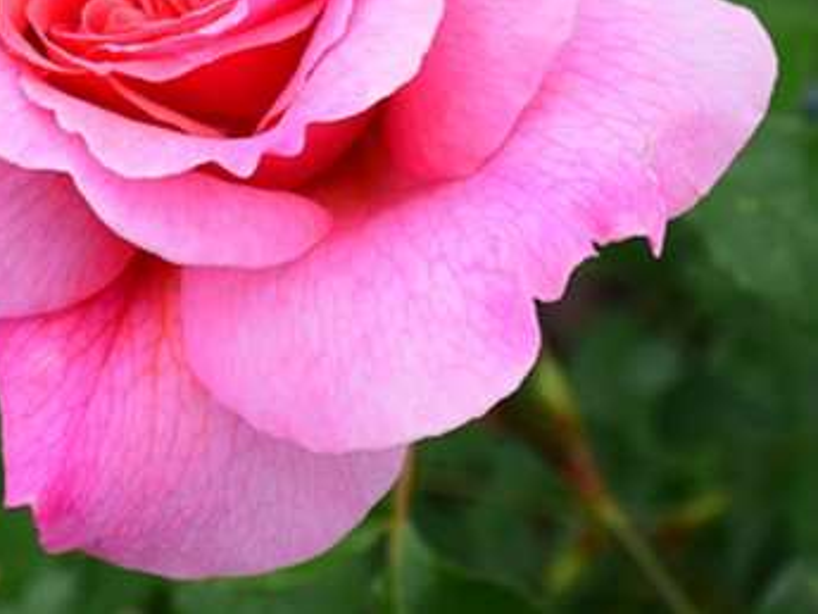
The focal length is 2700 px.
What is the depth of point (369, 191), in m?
0.25
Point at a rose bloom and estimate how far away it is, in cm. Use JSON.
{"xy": [231, 63], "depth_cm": 24.2}
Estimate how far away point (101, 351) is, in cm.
24.8
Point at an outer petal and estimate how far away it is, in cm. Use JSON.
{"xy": [493, 227], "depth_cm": 23.5}
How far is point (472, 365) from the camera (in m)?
0.23
